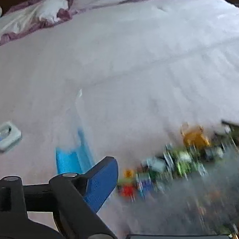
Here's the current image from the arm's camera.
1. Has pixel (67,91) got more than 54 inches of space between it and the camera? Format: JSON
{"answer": false}
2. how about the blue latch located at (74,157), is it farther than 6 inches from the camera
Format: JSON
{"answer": true}
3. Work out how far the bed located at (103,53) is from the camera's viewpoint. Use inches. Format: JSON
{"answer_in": 32.8}
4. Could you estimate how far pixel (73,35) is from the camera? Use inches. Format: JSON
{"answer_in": 42.7}
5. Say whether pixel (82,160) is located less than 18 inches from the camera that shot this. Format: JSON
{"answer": true}
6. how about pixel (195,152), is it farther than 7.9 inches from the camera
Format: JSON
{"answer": true}
